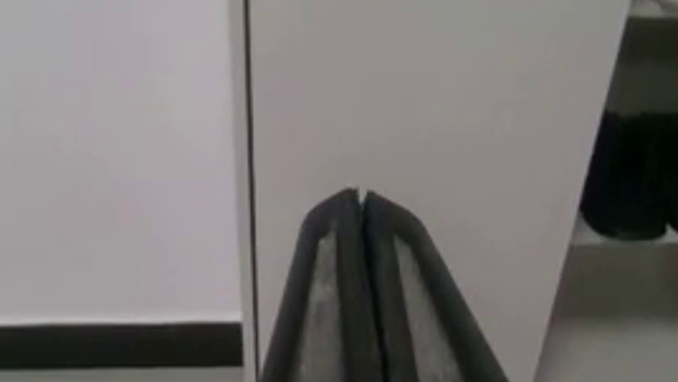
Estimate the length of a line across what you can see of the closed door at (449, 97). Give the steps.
True size ≈ 22.1 cm
Edge pixels: (251, 97), (605, 97)
Size in pixels = 605 − 251 = 354 px
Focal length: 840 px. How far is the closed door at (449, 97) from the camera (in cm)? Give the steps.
Distance from the camera = focal length × true size / size in pixels = 840 × 22.1 / 354 = 52.4 cm
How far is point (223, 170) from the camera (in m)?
0.823
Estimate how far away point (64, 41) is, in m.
0.741
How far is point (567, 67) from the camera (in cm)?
50.6
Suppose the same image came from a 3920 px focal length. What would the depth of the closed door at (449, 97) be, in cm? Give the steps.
Distance from the camera = focal length × true size / size in pixels = 3920 × 22.1 / 354 = 244.7 cm
